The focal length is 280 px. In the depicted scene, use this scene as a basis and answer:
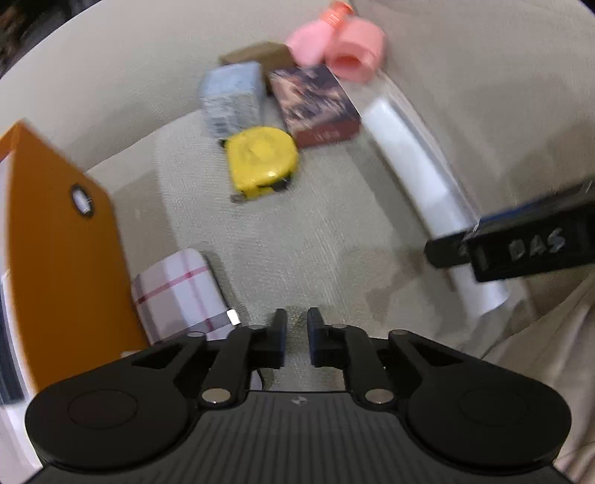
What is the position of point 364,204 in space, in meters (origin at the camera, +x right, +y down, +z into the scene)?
(0.042, -0.038, 0.201)

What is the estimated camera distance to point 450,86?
200 millimetres

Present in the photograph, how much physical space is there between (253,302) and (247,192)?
0.08m

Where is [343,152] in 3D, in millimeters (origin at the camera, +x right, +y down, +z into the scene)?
(29, -84, 214)

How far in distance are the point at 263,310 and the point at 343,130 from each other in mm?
152

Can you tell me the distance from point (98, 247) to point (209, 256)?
8.6cm

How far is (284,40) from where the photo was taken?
24.4 centimetres

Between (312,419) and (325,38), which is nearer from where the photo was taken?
(312,419)

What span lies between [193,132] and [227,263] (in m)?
0.14

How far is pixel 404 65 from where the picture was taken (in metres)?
0.23

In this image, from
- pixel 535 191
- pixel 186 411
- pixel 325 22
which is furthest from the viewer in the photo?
pixel 325 22

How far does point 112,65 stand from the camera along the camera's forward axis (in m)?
0.19

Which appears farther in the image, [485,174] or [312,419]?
[485,174]

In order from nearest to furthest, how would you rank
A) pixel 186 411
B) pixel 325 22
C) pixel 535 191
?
pixel 186 411 < pixel 535 191 < pixel 325 22

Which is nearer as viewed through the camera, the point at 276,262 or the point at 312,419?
the point at 312,419

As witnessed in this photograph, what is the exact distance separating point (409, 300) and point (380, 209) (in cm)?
6.9

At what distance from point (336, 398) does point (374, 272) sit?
0.13 metres

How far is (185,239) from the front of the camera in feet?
0.64

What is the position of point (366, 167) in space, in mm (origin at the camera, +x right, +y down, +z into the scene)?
(48, -70, 210)

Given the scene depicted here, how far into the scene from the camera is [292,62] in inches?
9.06

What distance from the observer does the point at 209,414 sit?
0.05m

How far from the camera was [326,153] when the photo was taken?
0.21 meters

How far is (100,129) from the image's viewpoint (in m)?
0.22
